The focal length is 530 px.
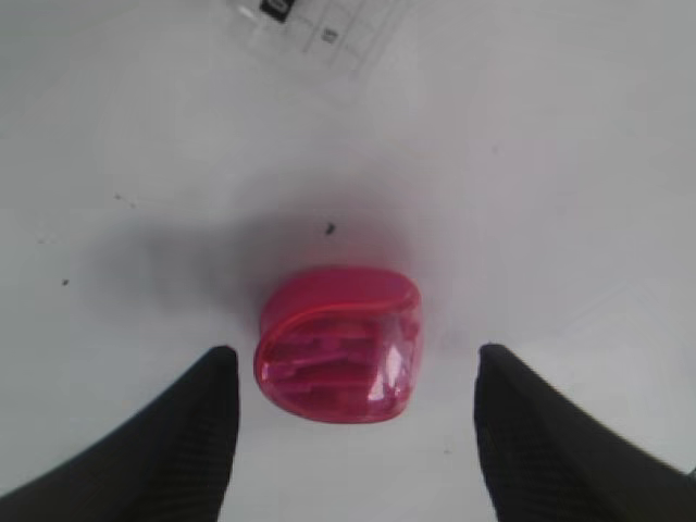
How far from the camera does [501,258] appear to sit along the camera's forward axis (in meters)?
0.13

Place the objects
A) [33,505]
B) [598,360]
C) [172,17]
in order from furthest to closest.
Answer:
1. [598,360]
2. [172,17]
3. [33,505]

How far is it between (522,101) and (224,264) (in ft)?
0.25

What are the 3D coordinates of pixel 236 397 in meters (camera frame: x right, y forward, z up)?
(-0.024, 0.115, -0.033)

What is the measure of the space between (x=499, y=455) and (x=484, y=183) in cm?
5.8

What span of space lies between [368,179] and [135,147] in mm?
51

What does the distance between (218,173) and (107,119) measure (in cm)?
2.5

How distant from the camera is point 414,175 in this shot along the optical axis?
12.2 cm

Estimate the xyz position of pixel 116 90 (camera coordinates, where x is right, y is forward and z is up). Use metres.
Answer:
(-0.048, 0.111, 0.031)

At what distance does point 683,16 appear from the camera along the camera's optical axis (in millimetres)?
110

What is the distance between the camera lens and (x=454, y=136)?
11.8 cm

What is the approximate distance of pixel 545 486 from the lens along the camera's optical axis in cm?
8.4

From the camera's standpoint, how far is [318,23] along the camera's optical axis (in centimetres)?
10.6

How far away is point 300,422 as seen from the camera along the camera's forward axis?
154 millimetres

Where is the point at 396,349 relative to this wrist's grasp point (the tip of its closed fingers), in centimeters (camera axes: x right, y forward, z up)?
(0.9, 0.3, 0.7)

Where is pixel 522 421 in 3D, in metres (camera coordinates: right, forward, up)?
(0.030, 0.093, -0.031)

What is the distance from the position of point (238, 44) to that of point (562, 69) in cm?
6.7

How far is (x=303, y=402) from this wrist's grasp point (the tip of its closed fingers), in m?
0.02

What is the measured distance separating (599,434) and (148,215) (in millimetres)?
100

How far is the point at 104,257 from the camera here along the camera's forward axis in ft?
0.42

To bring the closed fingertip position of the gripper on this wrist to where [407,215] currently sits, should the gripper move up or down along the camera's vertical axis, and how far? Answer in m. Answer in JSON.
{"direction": "up", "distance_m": 0.038}

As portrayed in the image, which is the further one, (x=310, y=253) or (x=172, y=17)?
(x=310, y=253)

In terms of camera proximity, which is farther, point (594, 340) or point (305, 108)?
point (594, 340)

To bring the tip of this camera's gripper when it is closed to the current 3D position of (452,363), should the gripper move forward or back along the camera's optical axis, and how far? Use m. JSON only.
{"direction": "forward", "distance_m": 0.027}

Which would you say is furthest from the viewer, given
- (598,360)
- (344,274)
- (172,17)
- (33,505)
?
(598,360)

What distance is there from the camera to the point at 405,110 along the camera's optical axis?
0.12m

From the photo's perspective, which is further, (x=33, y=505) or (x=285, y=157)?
(x=285, y=157)
